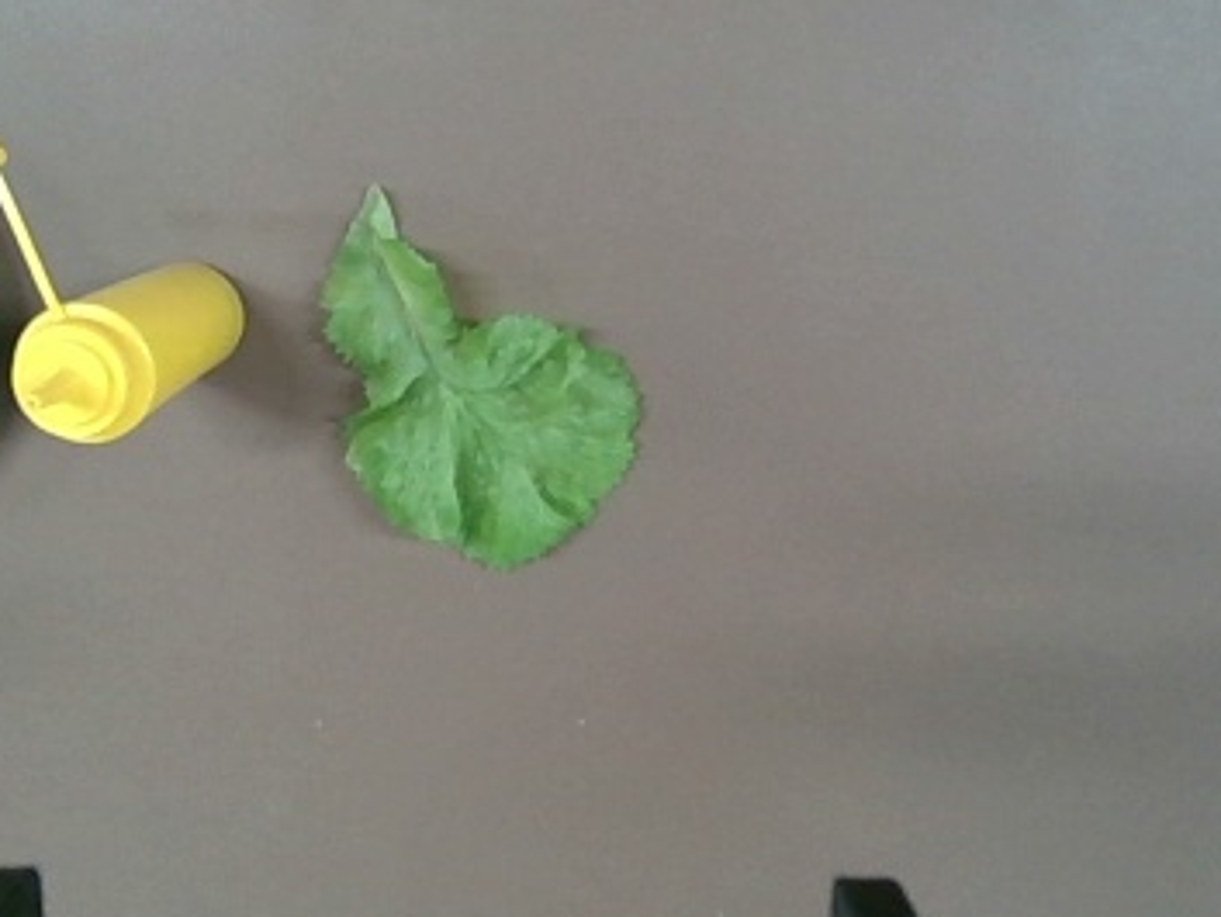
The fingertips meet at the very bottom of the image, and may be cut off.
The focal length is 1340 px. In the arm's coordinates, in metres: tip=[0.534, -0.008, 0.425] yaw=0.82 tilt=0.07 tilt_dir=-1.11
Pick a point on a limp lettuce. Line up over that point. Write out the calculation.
Limp lettuce: pixel (482, 406)
Spot straight below the gripper: (526, 390)
Offset right in the picture: about -0.019 m
Offset up in the picture: about -0.007 m
Picture right, in the arm's axes = (cos(yaw), sin(yaw)) = (cos(0.82), sin(0.82)) = (0.682, 0.731)
Picture up, in the arm's axes = (-sin(yaw), cos(yaw)) = (-0.731, 0.682)
Move = offset right * picture right + offset up * picture up = -0.019 * (0.682, 0.731) + (-0.007) * (-0.731, 0.682) = (-0.008, -0.019) m
Target = tip + move = (0.534, -0.008) + (-0.008, -0.019) = (0.526, -0.027) m
Distance to move = sqrt((-0.008)^2 + (-0.019)^2) = 0.021 m
Lined up before moving (within 0.02 m)? 0.021 >= 0.02, so no
